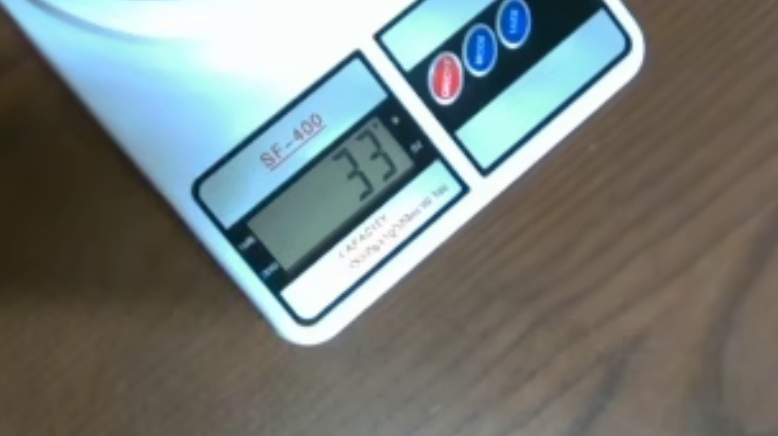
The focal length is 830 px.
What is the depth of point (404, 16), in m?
0.255
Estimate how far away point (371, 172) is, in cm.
25.3
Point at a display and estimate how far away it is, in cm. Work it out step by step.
Pixel: (350, 179)
Edges: (268, 247), (396, 142)
Span in the image = √((396 − 268)² + (247 − 142)²) = 166 px
Physical span ≈ 5.1 cm
Distance from the camera = focal length × physical span ÷ span in the image = 830 × 5.1 ÷ 166 = 25.5 cm
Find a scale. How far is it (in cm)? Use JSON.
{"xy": [332, 103], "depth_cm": 25.2}
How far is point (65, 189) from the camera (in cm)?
26.4
